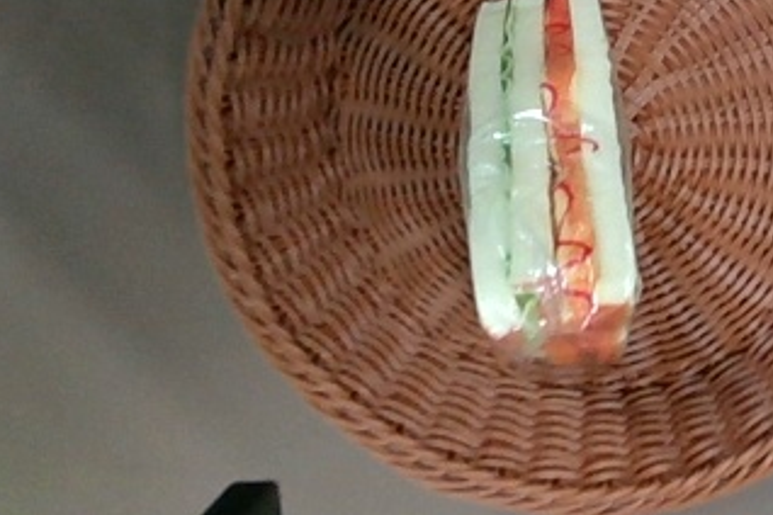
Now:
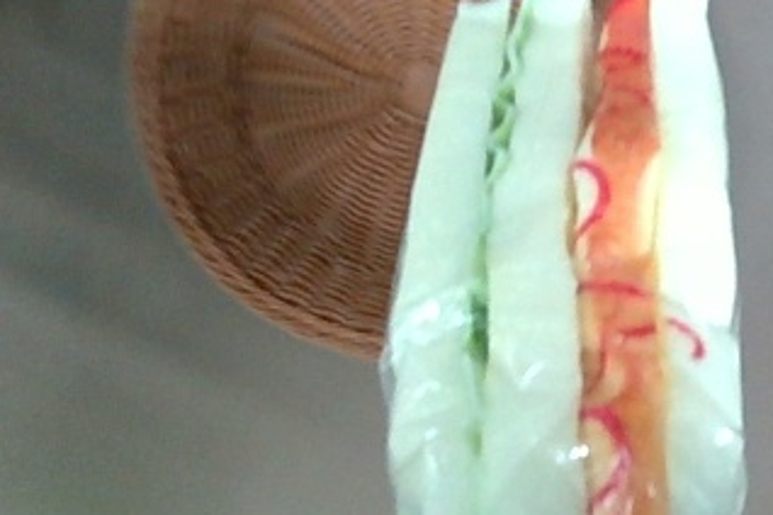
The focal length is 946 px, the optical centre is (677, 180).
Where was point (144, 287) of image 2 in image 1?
[121, 242]
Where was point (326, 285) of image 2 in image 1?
[361, 338]
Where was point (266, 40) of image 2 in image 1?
out of view
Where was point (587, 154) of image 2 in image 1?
moved
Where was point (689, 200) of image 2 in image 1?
moved
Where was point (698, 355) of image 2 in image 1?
moved
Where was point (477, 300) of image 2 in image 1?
moved
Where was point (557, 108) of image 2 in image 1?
moved
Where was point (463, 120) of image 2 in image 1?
moved
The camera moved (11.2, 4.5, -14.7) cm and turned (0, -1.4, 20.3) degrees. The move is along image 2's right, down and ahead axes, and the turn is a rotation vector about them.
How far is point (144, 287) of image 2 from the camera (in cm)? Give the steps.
Match in image 1: (121, 242)
Lens distortion: small
Without the rotation = (121, 242) rotated by (0, 1.4, -20.3) degrees = (206, 424)
Shift in y = 424 - 287 = 137 px
Pixels from centre = 424 - 180 = 244 px
Depth = (focal length * move down - pixels from centre * move ahead) / shift = (946 * 4.5 - 244 * (-14.7)) / 137 = (4257 - (-3586.8)) / 137 = 7843.8 / 137 = 57.3 cm
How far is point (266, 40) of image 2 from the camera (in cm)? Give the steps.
Match in image 1: out of view, so can't triangulate
Depth ~ 53.1 cm
